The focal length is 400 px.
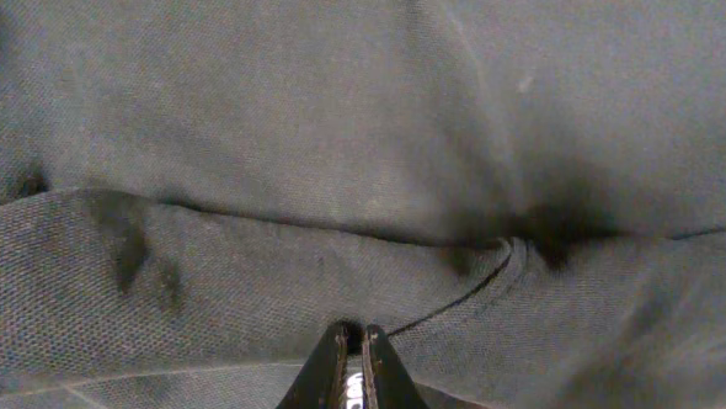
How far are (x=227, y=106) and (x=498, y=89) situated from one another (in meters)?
0.10

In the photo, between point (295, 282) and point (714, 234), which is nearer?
point (295, 282)

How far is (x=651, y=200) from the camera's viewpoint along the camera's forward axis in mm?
173

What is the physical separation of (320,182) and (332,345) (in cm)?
7.2

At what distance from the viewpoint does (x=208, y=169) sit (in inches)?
5.32

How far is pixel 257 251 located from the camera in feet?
0.40

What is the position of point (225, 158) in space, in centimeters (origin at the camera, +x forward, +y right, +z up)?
(13.6, -4.7, 1.6)

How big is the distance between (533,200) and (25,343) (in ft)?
0.55

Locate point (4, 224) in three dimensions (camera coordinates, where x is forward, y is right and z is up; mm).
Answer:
(97, -89, -5)

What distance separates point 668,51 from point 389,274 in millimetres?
148

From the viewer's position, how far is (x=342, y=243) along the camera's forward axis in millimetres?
134

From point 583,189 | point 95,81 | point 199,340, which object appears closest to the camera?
point 199,340

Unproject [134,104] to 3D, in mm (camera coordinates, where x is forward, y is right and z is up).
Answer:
(128, -74, 33)

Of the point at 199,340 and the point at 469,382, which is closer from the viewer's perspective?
the point at 199,340

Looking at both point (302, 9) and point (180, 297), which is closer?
point (180, 297)

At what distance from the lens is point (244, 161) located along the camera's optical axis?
0.451 ft

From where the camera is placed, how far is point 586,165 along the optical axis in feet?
0.55

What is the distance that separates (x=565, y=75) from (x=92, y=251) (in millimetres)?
172

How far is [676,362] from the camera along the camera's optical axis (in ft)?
0.60

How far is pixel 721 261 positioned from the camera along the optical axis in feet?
0.57

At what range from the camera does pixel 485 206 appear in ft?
0.52

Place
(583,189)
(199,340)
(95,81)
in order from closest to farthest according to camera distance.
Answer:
(199,340) → (95,81) → (583,189)

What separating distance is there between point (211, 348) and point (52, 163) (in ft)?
0.26
